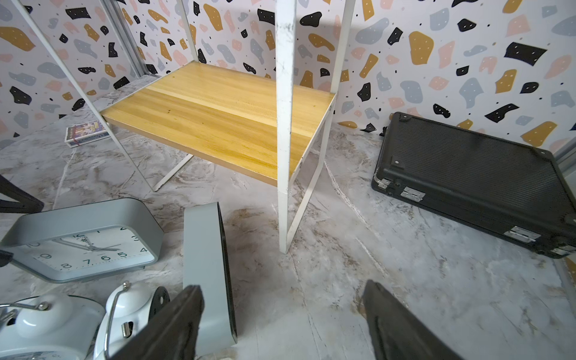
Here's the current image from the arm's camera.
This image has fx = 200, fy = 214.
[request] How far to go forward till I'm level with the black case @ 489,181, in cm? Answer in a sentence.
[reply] To be level with the black case @ 489,181, the gripper must still advance 24.7 cm.
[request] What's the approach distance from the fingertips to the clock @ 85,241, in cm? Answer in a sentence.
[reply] The approach depth from the fingertips to the clock @ 85,241 is about 13.9 cm.
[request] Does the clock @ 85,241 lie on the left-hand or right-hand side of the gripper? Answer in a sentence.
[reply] To line up with the clock @ 85,241, the gripper must shift left.
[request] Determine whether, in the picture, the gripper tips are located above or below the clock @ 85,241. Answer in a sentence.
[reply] The gripper tips appear below the clock @ 85,241 in the picture.
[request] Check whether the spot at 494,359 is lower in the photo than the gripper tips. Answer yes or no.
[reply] Yes.
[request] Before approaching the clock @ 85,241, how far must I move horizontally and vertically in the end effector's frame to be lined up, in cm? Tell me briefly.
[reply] Move the gripper 26.6 cm left and 10.1 cm down.
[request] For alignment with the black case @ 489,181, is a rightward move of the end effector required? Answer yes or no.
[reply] yes
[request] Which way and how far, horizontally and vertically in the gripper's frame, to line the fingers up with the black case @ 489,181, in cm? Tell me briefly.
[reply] Move 35.0 cm right and 7.1 cm down.
